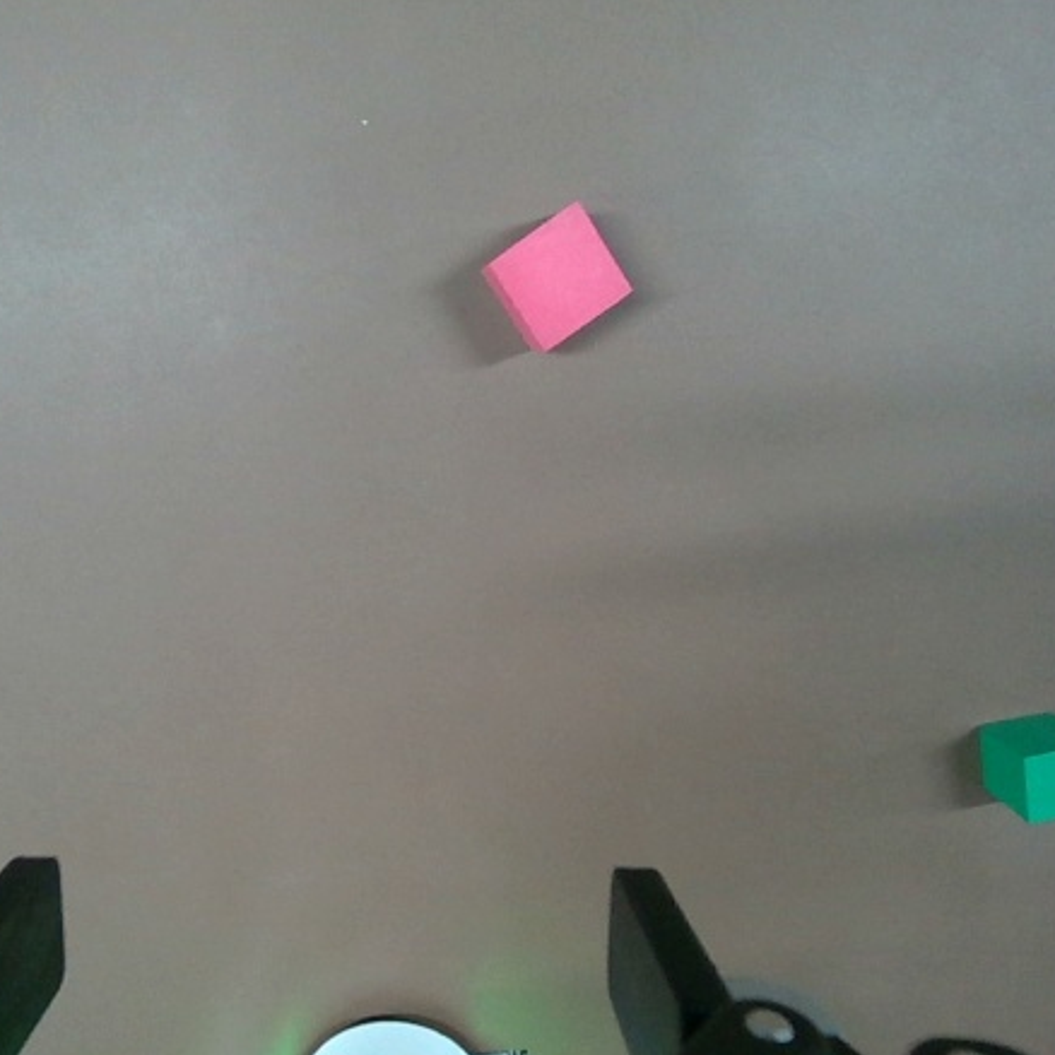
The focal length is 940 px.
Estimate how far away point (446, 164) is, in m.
0.559
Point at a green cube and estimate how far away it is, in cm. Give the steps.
Position in the image: (1044, 767)
Edges: (1036, 717), (1050, 819)
Apparent size = √((1050 − 1036)² + (819 − 717)²) = 103 px
True size ≈ 6.8 cm
Distance = focal length × true size ÷ apparent size = 940 × 6.8 ÷ 103 = 62.1 cm
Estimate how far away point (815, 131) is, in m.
0.550
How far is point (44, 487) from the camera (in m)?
0.614
